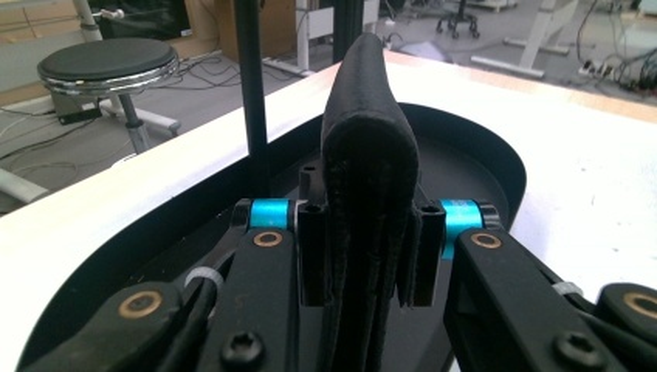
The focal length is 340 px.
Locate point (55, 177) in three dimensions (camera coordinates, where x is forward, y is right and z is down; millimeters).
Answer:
(1279, -1050, -33)

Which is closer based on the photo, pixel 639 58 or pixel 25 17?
pixel 25 17

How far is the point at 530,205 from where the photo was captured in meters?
0.232

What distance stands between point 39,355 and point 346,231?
0.416 ft

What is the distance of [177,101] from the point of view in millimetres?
1827

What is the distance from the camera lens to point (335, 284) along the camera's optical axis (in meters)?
0.085

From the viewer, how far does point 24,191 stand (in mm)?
1115

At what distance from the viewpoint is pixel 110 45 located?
0.906 m

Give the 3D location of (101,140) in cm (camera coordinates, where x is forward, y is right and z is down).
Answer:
(150.3, -102.3, -20.6)

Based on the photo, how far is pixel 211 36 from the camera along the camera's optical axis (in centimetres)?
245.1

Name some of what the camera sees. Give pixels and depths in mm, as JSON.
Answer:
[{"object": "wallet", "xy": [364, 146], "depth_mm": 72}]

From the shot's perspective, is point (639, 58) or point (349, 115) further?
point (639, 58)

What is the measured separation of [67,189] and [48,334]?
0.175 meters

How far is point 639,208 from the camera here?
23.1 centimetres

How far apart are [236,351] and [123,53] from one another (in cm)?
102.6

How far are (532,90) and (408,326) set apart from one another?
417 millimetres

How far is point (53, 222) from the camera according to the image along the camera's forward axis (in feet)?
0.741

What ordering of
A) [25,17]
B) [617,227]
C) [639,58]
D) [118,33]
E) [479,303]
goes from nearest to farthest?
1. [479,303]
2. [617,227]
3. [25,17]
4. [118,33]
5. [639,58]
